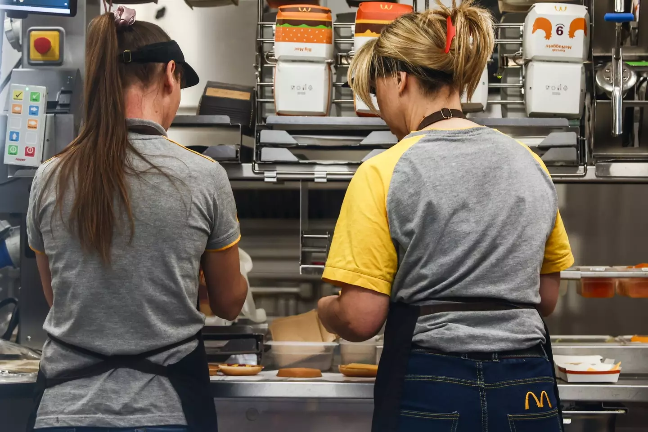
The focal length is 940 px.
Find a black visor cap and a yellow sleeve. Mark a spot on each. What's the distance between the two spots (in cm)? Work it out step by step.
Black visor cap: pixel (163, 57), depth ≈ 175.2 cm
Yellow sleeve: pixel (363, 236), depth ≈ 164.7 cm
Gap across the image ≈ 49.3 cm
Depth gap = 175.2 − 164.7 = 10.5 cm
Distance = √(gap across the image² + depth gap²) = √(49.3² + 10.5²) = 50.4 cm
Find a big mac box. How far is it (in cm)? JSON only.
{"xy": [303, 60], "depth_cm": 231.4}
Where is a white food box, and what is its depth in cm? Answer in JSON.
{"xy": [586, 369], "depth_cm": 207.1}
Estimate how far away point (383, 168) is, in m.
1.648
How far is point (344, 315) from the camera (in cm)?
167.0
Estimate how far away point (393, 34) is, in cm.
174.0
